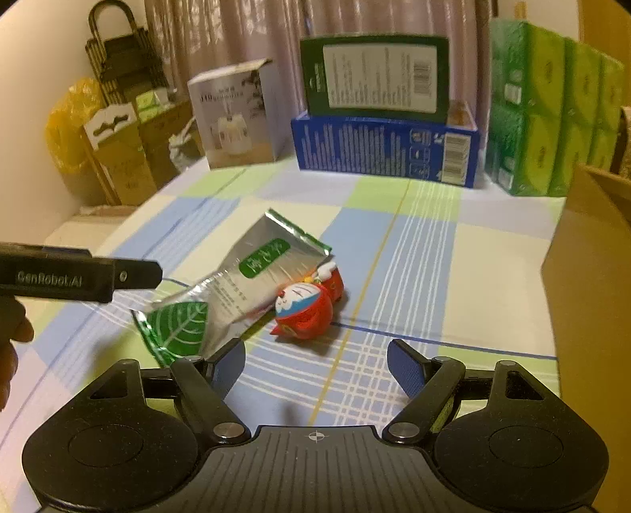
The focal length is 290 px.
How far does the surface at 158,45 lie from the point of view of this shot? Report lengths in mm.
1370 millimetres
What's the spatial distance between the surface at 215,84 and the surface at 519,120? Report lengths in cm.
47.2 centimetres
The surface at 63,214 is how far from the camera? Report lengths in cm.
120.1 centimetres
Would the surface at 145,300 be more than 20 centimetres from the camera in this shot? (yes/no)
Yes
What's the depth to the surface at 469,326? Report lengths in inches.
8.9 inches
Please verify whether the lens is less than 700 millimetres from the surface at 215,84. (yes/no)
Yes
